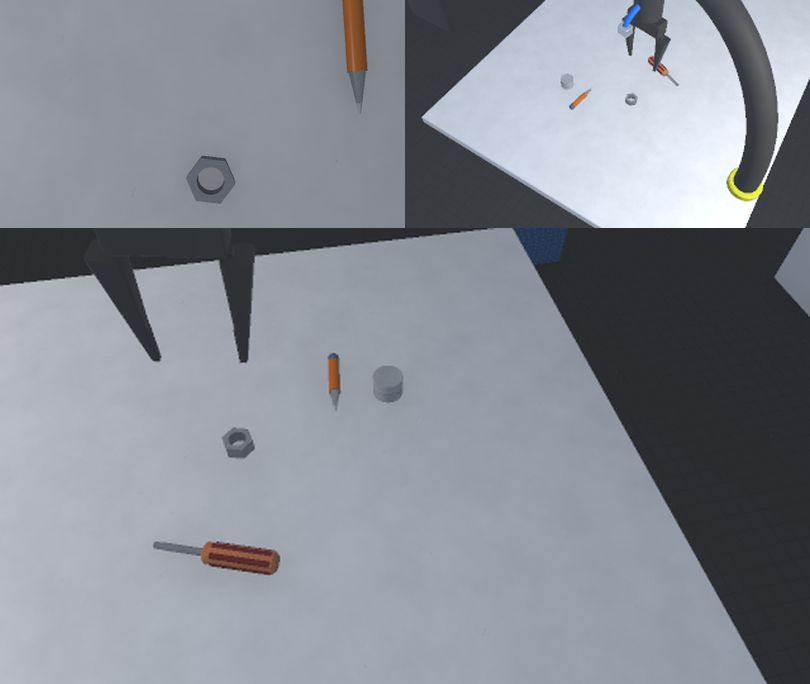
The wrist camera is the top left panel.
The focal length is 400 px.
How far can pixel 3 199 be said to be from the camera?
0.319 meters

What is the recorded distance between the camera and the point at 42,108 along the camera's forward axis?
1.040ft

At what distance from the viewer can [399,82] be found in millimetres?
302

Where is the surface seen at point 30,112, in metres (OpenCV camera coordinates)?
(-0.135, -0.001, 0.317)

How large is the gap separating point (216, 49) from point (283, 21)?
0.183 ft

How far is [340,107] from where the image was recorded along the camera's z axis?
0.304 m

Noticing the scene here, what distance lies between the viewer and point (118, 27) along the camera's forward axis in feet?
1.026

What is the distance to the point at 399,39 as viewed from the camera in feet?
0.988

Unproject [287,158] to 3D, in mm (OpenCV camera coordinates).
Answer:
(66, 35, 307)

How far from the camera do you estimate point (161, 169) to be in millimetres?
312

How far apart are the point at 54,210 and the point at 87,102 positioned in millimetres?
89

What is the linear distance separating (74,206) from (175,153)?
0.090 meters

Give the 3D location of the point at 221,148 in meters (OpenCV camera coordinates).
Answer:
(0.015, 0.027, 0.310)

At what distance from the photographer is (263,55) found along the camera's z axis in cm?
30.7

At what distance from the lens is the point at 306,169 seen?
12.06 inches
